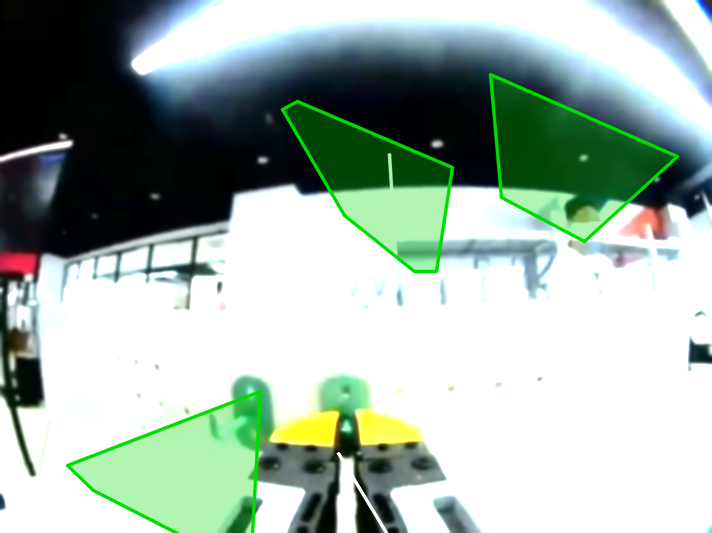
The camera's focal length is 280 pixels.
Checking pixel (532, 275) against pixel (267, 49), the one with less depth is pixel (267, 49).
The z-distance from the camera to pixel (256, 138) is 2.32 meters.
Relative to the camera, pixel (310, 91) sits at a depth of 1.89 meters.
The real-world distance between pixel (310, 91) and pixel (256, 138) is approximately 0.74 meters.
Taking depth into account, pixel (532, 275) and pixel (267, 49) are 3.10 meters apart.
